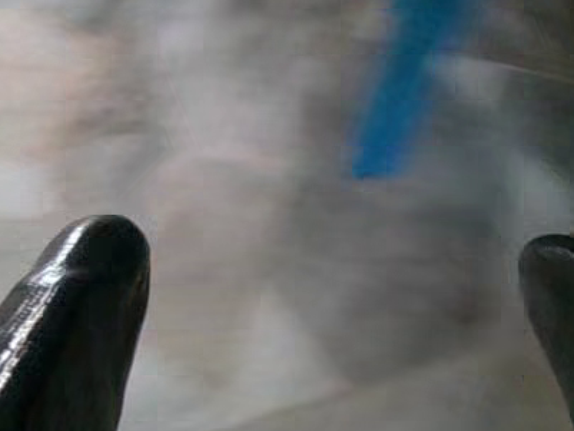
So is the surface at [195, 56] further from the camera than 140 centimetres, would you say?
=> No
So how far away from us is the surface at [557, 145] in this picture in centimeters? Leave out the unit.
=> 94.6
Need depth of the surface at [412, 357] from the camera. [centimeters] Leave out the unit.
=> 77.4
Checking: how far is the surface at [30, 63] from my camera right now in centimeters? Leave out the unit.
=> 80.6
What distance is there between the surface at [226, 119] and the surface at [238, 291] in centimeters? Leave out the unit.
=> 24.5
